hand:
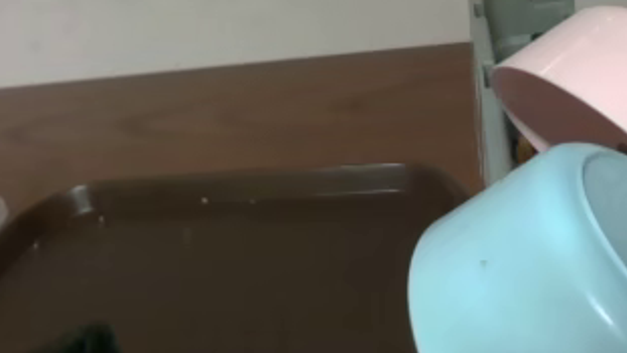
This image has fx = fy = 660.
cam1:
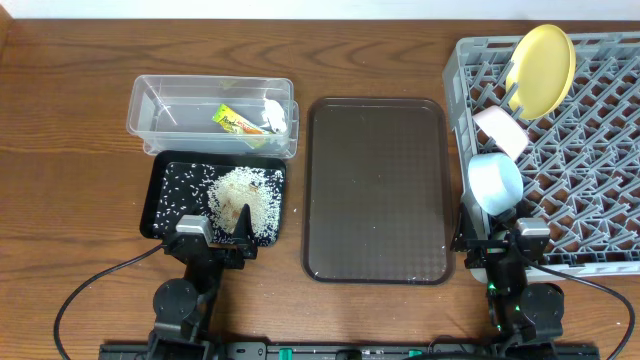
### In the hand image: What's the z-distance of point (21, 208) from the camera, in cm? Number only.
49.0

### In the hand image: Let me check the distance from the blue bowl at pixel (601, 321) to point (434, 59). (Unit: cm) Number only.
48.1

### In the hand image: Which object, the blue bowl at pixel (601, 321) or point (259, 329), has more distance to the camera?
point (259, 329)

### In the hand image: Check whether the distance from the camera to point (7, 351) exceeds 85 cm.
no

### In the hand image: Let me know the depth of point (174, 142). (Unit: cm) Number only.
55.0

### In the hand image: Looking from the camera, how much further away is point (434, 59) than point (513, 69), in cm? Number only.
33.8

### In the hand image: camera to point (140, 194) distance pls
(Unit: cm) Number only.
47.7

